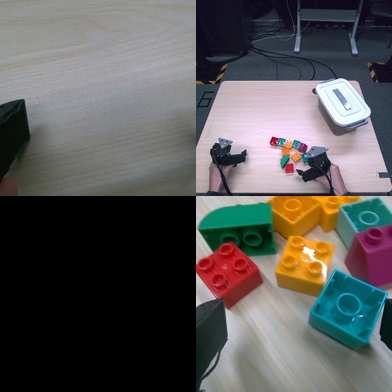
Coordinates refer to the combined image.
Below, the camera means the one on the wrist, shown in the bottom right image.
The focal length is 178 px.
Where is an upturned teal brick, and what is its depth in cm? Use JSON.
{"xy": [348, 308], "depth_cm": 10.7}
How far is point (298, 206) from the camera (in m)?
0.134
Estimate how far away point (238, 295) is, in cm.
11.8
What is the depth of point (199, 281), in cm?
13.1
